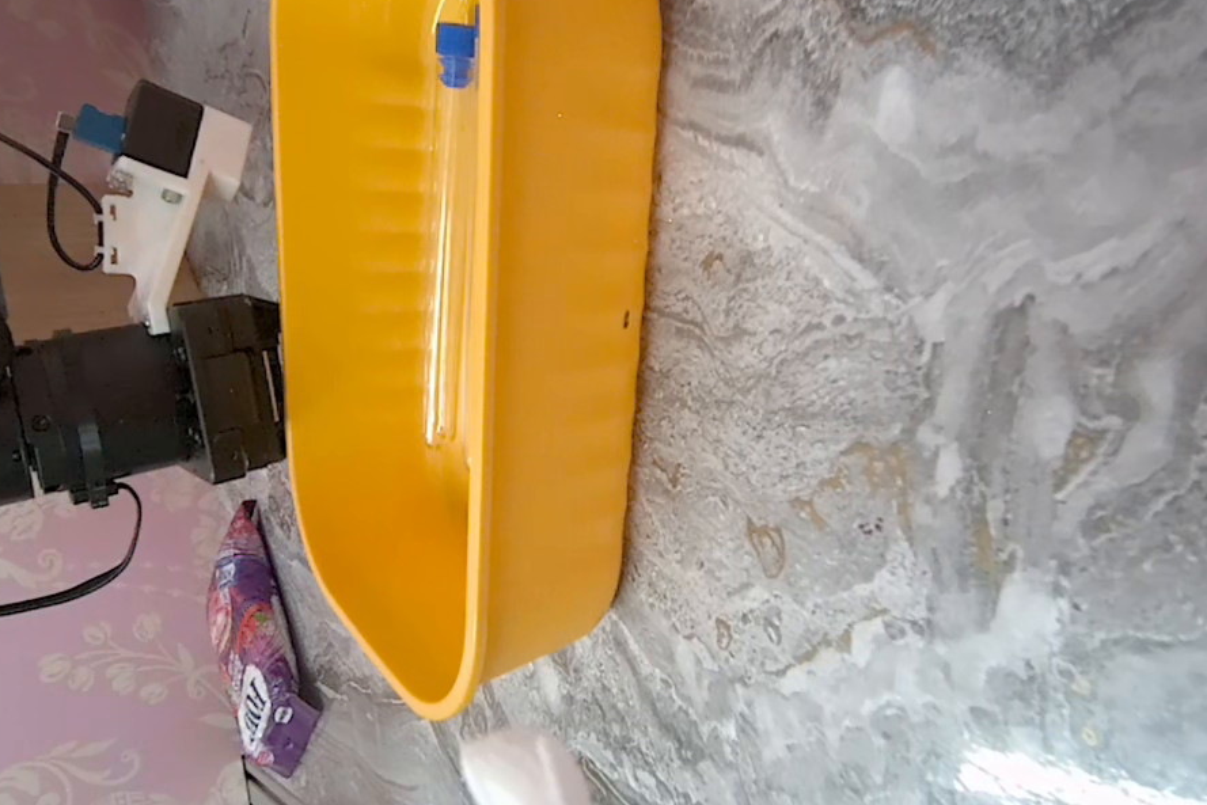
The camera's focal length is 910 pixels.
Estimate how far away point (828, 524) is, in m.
0.23
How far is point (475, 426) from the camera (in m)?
0.24
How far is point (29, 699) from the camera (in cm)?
75.9
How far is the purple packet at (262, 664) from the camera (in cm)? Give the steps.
Actual size ≈ 17.4 cm
Edge pixels: (226, 532), (293, 772)
Apparent size = √((293 - 226)² + (772 - 532)²) = 249 px
Distance from the camera = focal length × actual size / apparent size = 910 × 17.4 / 249 = 63.6 cm
